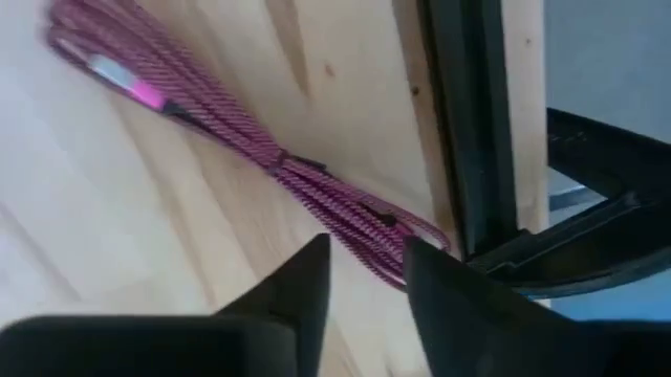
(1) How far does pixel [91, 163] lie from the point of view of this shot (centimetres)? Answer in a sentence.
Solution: The camera is 13.1 cm from pixel [91, 163].
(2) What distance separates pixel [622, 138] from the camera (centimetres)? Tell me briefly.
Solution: Roughly 16.2 cm.
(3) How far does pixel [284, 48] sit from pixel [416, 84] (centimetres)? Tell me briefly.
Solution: Around 5.1 cm, point to point.
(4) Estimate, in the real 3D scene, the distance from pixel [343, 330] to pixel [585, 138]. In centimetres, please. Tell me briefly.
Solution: Best guess: 16.0 cm.
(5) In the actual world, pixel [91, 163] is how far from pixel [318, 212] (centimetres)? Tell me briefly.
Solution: approx 9.0 cm
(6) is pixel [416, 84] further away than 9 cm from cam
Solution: yes
